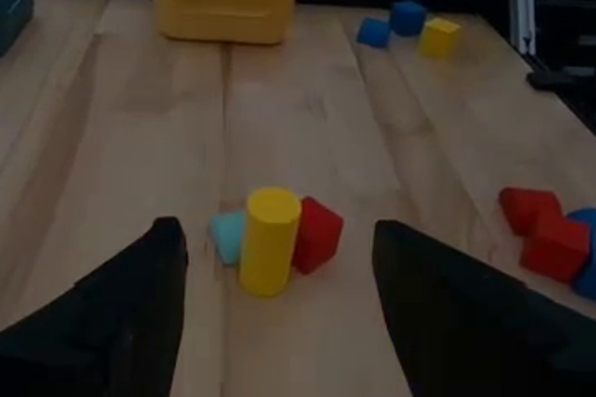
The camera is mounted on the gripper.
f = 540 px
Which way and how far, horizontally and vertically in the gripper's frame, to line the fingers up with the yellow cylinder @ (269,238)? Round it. Right by 1 centimetre, then down by 8 centimetres.
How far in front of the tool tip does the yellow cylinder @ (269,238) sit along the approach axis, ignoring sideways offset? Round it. 15 centimetres.
